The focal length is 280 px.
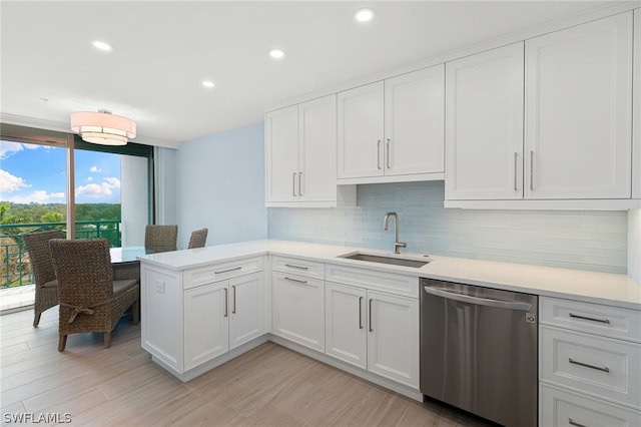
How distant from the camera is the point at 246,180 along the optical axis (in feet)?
13.1

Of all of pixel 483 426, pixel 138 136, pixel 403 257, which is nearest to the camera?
pixel 483 426

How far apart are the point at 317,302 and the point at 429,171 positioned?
1393 mm

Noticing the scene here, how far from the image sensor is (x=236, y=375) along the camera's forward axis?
7.40ft

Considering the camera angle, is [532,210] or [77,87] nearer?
[532,210]

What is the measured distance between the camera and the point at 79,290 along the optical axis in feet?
8.38

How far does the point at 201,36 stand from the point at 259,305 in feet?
7.25

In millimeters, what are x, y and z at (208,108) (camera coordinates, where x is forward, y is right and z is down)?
(3277, -1306, -1224)

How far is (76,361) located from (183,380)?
112cm

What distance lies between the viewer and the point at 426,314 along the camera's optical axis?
1844 millimetres

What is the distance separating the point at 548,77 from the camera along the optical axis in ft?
5.52

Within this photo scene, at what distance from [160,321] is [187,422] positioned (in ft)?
2.69

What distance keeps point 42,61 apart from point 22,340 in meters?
2.68

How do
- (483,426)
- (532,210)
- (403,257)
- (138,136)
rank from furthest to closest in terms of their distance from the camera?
(138,136) → (403,257) → (532,210) → (483,426)

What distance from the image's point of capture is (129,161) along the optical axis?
5000mm

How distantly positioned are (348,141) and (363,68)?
59 cm

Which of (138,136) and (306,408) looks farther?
(138,136)

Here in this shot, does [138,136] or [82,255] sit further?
[138,136]

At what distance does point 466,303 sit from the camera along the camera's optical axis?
66.4 inches

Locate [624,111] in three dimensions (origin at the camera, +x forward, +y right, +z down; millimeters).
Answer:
(1486, 1612, -539)

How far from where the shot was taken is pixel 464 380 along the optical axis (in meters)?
1.71

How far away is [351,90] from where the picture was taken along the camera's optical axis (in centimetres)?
249

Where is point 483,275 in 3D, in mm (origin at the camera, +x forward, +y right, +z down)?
(1757, 1020, 386)
